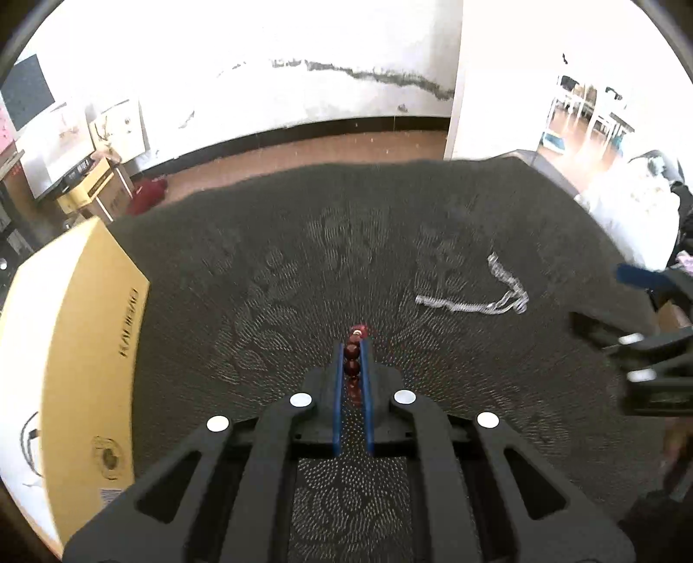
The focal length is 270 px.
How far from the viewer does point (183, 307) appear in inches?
8.96

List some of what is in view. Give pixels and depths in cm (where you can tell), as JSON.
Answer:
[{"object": "dark red bead bracelet", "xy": [352, 366]}, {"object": "patterned cloth", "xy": [259, 282], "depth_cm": 24.2}]

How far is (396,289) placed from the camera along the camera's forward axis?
0.23 meters

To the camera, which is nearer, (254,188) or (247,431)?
(247,431)

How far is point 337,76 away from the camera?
109.4 centimetres

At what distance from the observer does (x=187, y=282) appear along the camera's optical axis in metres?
0.24

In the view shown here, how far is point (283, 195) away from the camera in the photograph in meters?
0.32

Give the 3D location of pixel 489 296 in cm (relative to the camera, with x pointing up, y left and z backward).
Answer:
(-1.5, -13.4, -22.4)

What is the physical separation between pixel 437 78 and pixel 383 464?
1.71 m

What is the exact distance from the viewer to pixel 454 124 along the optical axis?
929mm

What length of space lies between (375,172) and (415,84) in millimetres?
1319

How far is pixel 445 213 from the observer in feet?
0.96

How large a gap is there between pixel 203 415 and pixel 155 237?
256 mm

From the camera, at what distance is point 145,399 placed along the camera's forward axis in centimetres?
17.0

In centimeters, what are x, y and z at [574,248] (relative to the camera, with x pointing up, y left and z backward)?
(4.3, -30.7, -25.9)

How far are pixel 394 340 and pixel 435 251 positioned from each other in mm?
106

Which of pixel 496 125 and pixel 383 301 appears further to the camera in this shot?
pixel 496 125
